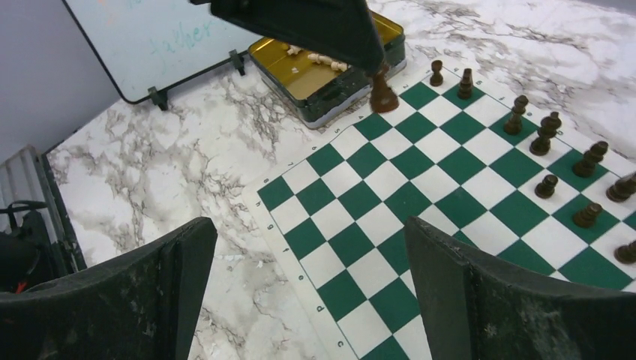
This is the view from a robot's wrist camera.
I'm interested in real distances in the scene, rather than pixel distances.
From the spot at (220, 185) to the spot at (415, 244) it is 350 millimeters.
In camera coordinates, the dark rows at (546, 133) have a depth of 310 millimeters.
Seen from the camera, the spot at (241, 77) lies at a depth of 548 millimeters.
The camera is separated from the gold tray at (300, 75) by 502 millimeters.
The straight-line distance between the gold tray at (300, 75) and the dark rows at (546, 133) is 335 millimeters.
From the lens, the spot at (201, 32) is about 526 millimeters away.
